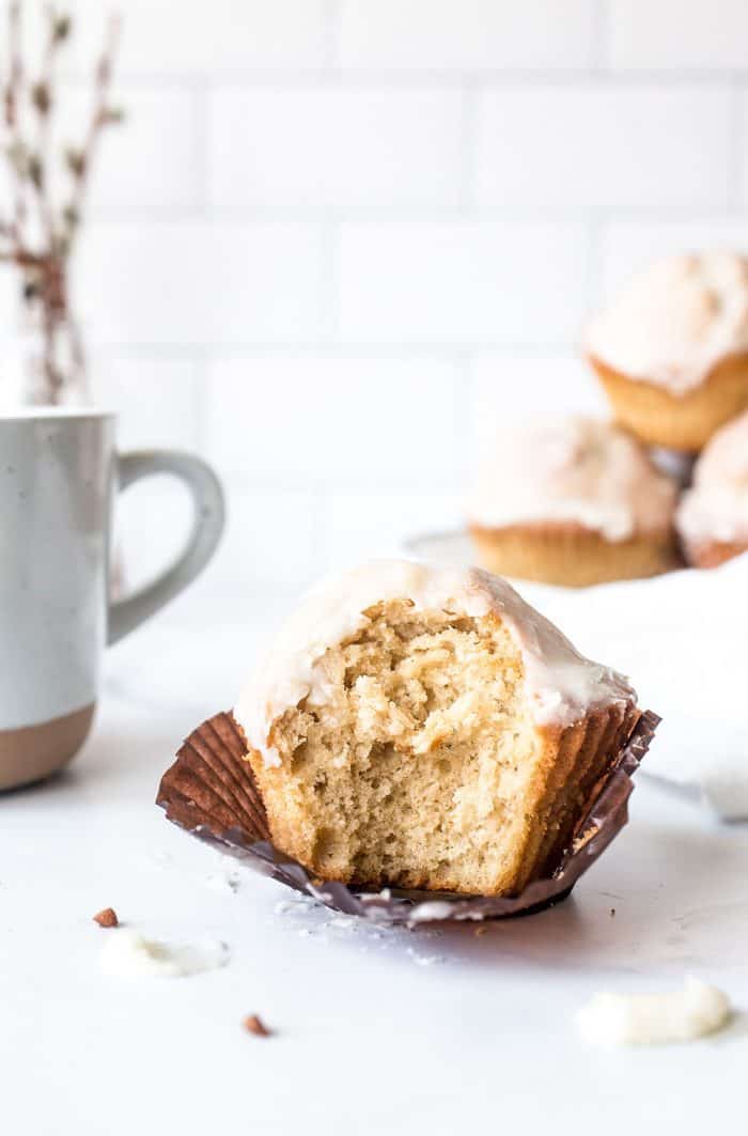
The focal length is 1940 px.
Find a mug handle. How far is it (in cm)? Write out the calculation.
Position in the image: (196, 541)
Endpoints: (115, 641), (190, 454)
Span in the image = sqrt((190 - 115)**2 + (641 - 454)**2) = 201 px
Physical span ~ 4.9 cm
Distance from the camera = focal length * physical span / span in the image = 1940 * 4.9 / 201 = 47.3 cm
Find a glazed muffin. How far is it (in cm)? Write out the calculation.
Position in the image: (427, 731)
Endpoints: (234, 714), (619, 747)
Span in the image = sqrt((619 - 234)**2 + (747 - 714)**2) = 386 px
Physical span ~ 7.2 cm
Distance from the camera = focal length * physical span / span in the image = 1940 * 7.2 / 386 = 36.2 cm
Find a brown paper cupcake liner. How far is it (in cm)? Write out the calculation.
Position in the image: (245, 829)
Endpoints: (157, 803), (603, 850)
Span in the image = sqrt((603 - 157)**2 + (850 - 803)**2) = 448 px
Physical span ~ 8.3 cm
Distance from the camera = focal length * physical span / span in the image = 1940 * 8.3 / 448 = 35.9 cm
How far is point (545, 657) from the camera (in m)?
0.355
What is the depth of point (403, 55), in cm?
67.9
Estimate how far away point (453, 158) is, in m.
0.686
